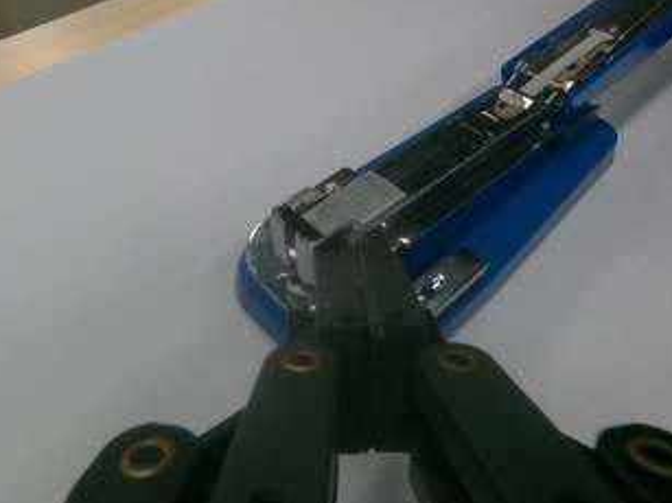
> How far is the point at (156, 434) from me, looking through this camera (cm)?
Maybe 6.0 cm.
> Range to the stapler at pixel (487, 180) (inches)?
Looks like 5.3 in.
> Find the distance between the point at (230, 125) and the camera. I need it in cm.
Depth: 18.8 cm.
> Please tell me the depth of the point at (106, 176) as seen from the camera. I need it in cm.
Depth: 17.0 cm.
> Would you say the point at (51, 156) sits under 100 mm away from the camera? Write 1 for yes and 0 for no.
0
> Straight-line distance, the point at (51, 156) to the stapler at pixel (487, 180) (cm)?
About 15.9 cm, straight-line.
